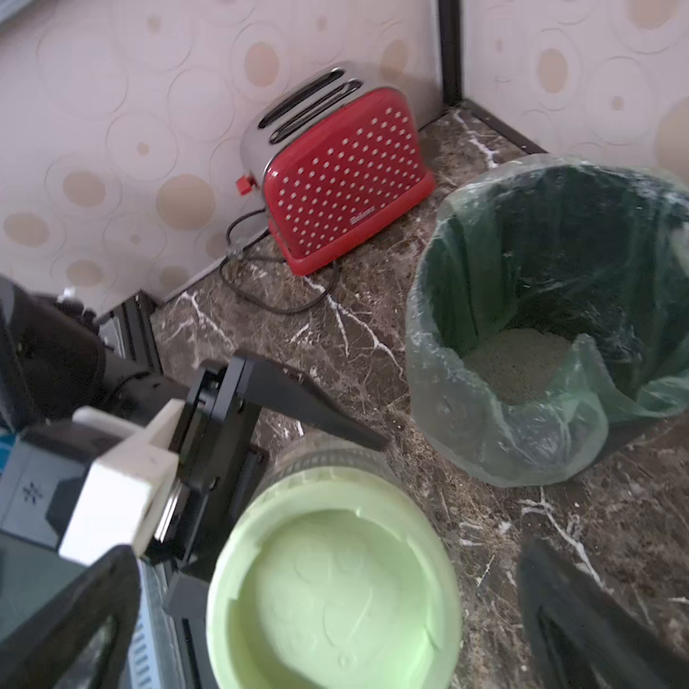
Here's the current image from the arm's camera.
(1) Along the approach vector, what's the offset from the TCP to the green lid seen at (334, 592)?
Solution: 0.5in in the pointing direction.
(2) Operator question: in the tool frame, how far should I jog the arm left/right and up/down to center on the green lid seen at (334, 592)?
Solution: Go 0.1in right and 1.2in down.
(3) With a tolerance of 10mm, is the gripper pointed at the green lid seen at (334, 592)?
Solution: no
